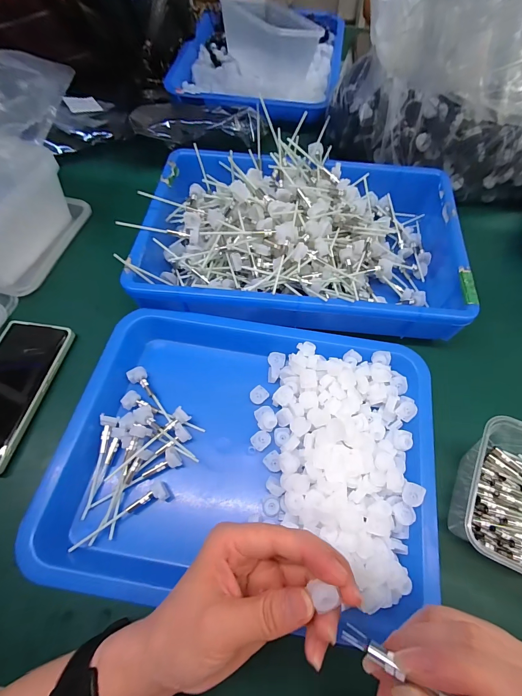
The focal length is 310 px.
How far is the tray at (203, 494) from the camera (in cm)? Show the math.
Edge pixels: (18, 528), (439, 592)
True size ≈ 41.6 cm
Size in pixels = √((439 − 18)² + (592 − 528)²) = 426 px
Distance from the camera = focal length × true size / size in pixels = 310 × 41.6 / 426 = 30.3 cm
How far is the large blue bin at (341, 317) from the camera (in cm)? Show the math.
Edge pixels: (120, 274), (479, 308)
True size ≈ 43.0 cm
Size in pixels = √((479 − 120)² + (308 − 274)²) = 361 px
Distance from the camera = focal length × true size / size in pixels = 310 × 43.0 / 361 = 36.9 cm
